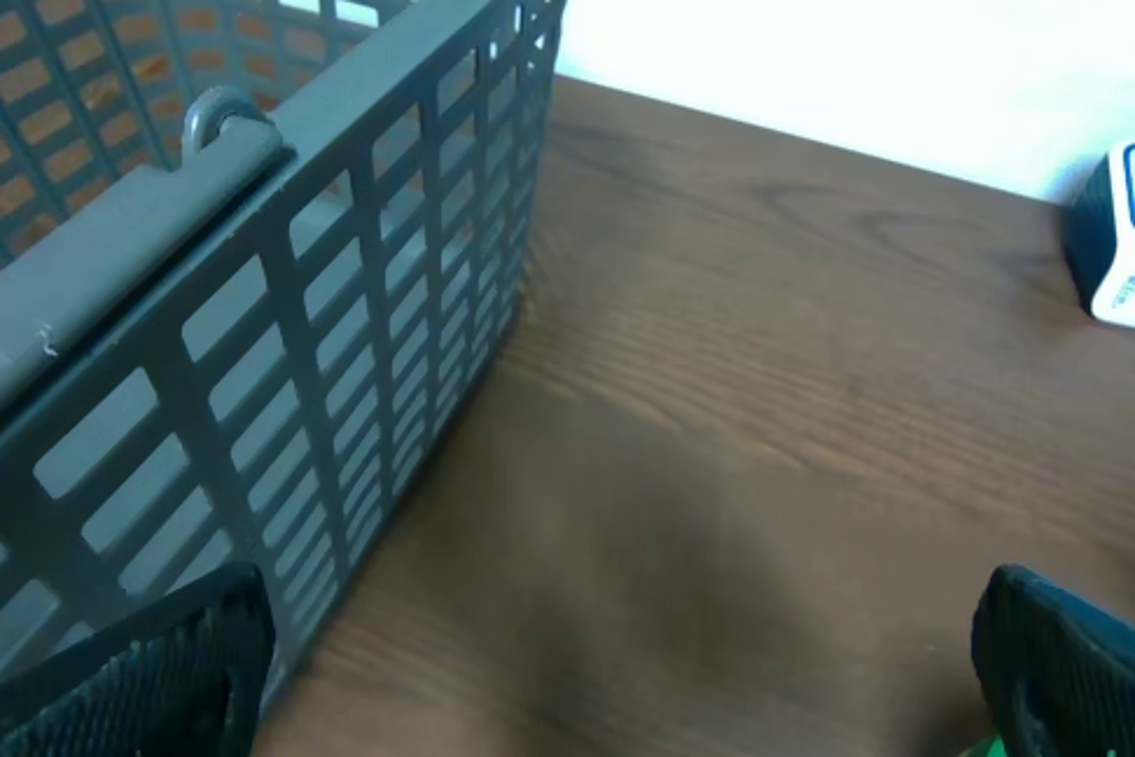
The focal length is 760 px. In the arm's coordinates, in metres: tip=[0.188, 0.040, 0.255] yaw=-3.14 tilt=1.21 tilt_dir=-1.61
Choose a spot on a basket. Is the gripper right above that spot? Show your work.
Basket: at (204, 110)
Going straight down, the gripper lands: below the picture
Offset right in the picture ≈ -0.074 m
Offset up in the picture ≈ 0.077 m
Picture right, in the arm's axes = (cos(yaw), sin(yaw)) = (cos(-3.14), sin(-3.14)) = (-1.000, -0.002)
Picture up, in the arm's axes = (-sin(yaw), cos(yaw)) = (0.002, -1.000)
Move = offset right × picture right + offset up × picture up = -0.074 × (-1.000, -0.002) + 0.077 × (0.002, -1.000) = (0.074, -0.077) m
Goal = tip + move = (0.188, 0.040) + (0.074, -0.077) = (0.262, -0.037) m
Length of the move = √(0.074² + (-0.077)²) = 0.107 m
Lined up (within 0.02 m)? 0.107 ≥ 0.02, so no
